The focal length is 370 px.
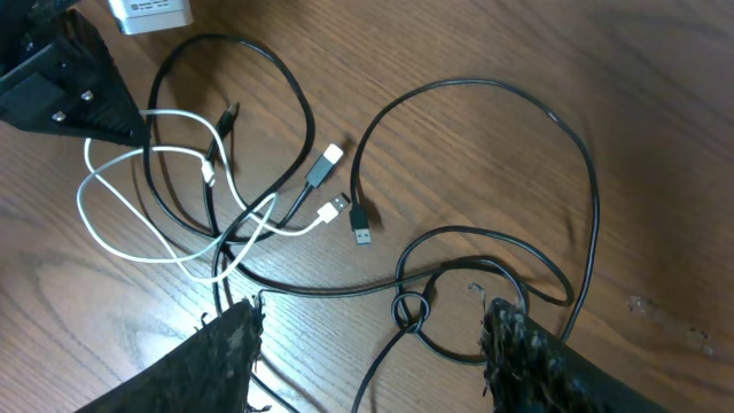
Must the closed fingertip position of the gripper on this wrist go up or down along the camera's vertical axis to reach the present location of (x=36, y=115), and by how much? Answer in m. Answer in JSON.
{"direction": "up", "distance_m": 0.085}

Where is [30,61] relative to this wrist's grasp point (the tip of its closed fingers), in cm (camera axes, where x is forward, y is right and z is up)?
(9.0, -16.7, 10.7)

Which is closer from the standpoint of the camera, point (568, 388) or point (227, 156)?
point (568, 388)

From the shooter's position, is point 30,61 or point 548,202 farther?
point 548,202

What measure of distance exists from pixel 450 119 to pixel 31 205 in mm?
393

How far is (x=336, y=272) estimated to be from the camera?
33.1 centimetres

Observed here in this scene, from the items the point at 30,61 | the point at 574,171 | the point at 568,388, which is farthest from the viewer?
the point at 574,171

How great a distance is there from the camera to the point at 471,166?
328 millimetres

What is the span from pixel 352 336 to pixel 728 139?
1.215ft

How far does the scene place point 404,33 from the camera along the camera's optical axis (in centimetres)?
33.2

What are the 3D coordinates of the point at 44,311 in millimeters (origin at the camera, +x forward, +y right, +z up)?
(341, -295, -99)

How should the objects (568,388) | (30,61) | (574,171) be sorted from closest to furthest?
(568,388)
(30,61)
(574,171)

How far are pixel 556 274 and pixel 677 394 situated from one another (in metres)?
0.144

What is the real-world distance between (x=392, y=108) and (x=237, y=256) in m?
0.192

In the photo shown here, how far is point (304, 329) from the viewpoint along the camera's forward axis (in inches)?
13.06

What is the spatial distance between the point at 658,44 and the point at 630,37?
25mm

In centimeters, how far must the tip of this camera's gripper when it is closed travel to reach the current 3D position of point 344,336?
25.0

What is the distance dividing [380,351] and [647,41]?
1.184 ft

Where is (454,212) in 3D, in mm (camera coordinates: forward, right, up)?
(328, 81, -7)

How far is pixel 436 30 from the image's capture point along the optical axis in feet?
1.086

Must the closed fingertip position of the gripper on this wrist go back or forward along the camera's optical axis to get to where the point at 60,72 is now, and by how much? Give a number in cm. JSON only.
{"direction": "forward", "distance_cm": 10.4}

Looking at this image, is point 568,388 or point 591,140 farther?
point 591,140

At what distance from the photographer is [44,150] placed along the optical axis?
343mm

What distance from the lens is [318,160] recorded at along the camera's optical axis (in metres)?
0.313

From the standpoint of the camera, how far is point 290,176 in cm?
33.3

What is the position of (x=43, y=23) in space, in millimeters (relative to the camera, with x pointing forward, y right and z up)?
(200, -174, 98)

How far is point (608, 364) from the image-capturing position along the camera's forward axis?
32.1cm
